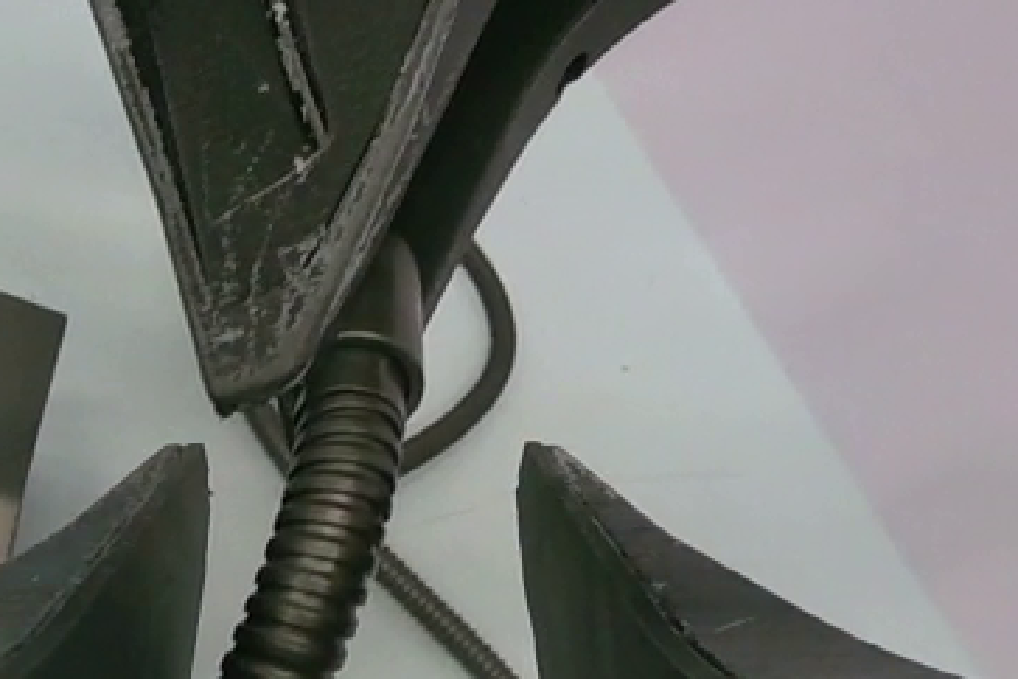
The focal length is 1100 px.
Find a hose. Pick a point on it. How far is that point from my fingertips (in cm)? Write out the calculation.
Where the fingertips would meet: at (360, 468), depth ~ 14.9 cm
Hose: at (301, 618), depth ~ 12.2 cm
Ahead = object depth - fingertip depth = 12.2 - 14.9 = -2.7 cm
Right of the fingertips ~ -0.6 cm
Down from the fingertips ~ 1.4 cm
Straight-line distance = sqrt(ahead**2 + right**2 + down**2) = sqrt((-2.7)**2 + (-0.6)**2 + 1.4**2) = 3.1 cm
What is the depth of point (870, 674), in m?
0.07
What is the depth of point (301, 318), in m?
0.14
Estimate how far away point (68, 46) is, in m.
0.60
